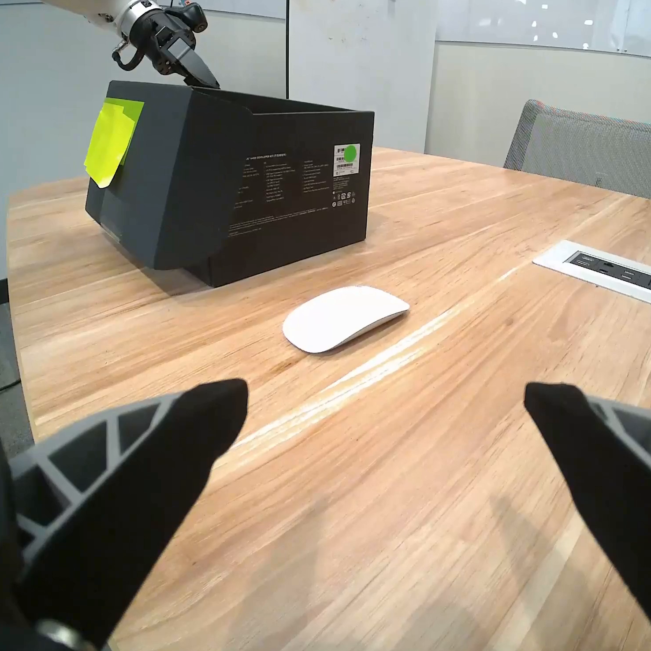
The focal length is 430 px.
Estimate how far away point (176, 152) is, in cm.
33.3
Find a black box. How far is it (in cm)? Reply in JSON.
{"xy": [232, 186], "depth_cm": 37.6}
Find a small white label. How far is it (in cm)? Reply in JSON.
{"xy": [345, 161], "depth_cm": 47.1}
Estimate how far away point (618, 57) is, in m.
2.22
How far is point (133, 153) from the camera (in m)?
0.39
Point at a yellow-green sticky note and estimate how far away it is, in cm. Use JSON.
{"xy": [114, 128], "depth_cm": 41.7}
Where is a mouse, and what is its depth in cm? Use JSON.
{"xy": [325, 322], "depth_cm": 33.0}
